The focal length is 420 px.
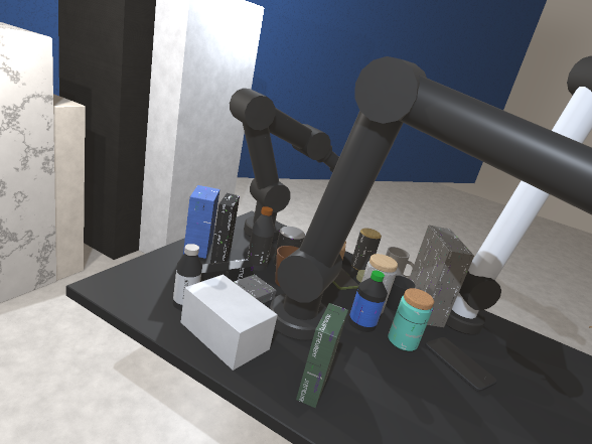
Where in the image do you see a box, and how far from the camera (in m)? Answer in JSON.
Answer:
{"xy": [201, 218], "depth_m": 1.111}

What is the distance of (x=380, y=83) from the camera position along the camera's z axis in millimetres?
699

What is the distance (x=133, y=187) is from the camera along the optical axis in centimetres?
215.2

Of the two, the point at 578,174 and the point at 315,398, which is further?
the point at 315,398

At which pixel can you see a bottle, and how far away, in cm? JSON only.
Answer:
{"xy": [368, 303], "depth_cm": 96.9}

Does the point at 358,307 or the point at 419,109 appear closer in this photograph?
the point at 419,109

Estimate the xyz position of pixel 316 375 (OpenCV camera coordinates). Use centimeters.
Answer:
(3.7, 27.0, 73.2)

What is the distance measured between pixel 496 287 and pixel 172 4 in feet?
5.65

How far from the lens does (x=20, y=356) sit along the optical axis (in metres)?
1.53

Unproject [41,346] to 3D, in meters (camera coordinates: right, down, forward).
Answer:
(-0.966, 0.475, 1.592)

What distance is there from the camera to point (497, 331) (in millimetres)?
1124

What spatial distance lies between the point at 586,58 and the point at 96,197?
209.8 cm

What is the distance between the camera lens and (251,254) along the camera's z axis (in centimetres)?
114.5

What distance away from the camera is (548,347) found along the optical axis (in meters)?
1.10

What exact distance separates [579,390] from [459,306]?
313 mm

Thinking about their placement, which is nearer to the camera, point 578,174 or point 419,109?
point 578,174

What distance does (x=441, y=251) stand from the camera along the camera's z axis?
40.79 inches

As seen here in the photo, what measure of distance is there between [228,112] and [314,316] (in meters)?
1.62

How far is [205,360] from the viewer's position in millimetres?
809
